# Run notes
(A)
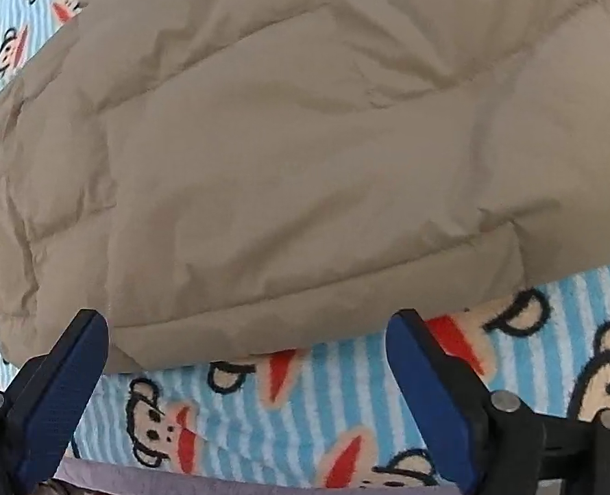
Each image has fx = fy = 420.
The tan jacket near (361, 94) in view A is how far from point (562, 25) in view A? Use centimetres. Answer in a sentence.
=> The distance is about 9.7 cm.
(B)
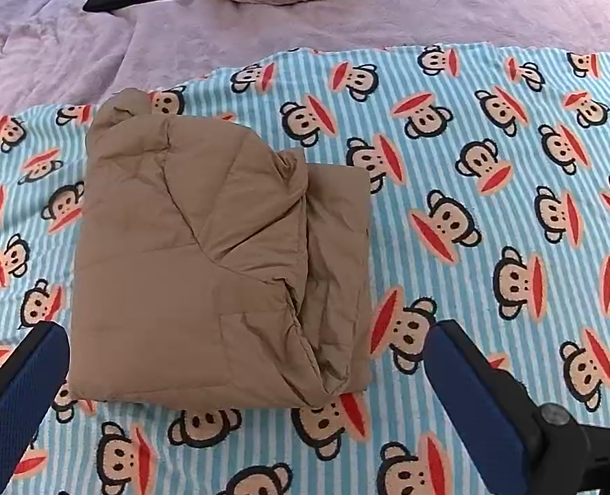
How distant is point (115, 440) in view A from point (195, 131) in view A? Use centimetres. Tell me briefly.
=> ~24.5 cm
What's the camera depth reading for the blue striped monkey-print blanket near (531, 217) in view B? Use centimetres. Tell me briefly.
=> Around 46.4 cm.
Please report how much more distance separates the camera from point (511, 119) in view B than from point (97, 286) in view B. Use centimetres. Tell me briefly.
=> Estimated 17.0 cm.
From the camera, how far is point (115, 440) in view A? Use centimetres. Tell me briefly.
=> Around 28.1 cm.
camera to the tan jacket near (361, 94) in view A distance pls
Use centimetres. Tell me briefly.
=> 16.7 cm, roughly.
